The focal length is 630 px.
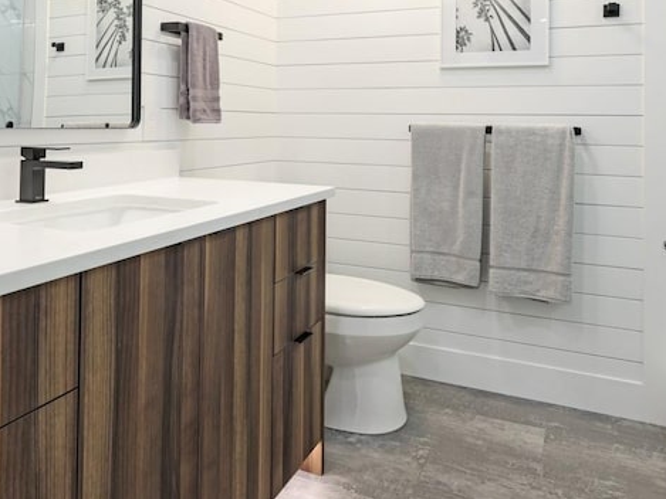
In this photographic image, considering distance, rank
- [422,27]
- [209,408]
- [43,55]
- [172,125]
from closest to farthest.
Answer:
[209,408], [43,55], [172,125], [422,27]

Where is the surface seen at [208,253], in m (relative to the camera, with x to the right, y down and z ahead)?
(-0.25, 0.01, 1.26)

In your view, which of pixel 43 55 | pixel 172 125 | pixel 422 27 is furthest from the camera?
pixel 422 27

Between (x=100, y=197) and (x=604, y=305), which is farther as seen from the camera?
(x=604, y=305)

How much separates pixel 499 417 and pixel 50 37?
203cm

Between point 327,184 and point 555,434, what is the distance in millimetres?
1395

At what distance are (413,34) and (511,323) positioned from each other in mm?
1275

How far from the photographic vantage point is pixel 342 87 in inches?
111

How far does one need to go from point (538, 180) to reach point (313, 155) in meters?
1.00

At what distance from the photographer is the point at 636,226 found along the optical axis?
7.99ft

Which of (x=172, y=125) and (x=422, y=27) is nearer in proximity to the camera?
(x=172, y=125)

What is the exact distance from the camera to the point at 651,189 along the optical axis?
7.79ft

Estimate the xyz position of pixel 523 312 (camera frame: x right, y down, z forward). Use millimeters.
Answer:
(777, 259, 2648)

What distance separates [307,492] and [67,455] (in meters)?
1.14

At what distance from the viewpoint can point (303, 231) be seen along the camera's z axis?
68.3 inches

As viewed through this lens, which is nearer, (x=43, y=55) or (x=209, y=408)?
(x=209, y=408)

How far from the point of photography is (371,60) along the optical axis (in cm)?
276

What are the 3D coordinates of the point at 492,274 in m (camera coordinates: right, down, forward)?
(0.63, 0.10, 2.57)

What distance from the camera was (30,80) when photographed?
1596 millimetres

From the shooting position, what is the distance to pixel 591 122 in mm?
2453

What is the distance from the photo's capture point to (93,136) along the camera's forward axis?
72.5 inches

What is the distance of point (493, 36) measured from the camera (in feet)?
8.34

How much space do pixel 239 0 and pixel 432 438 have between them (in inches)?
73.7
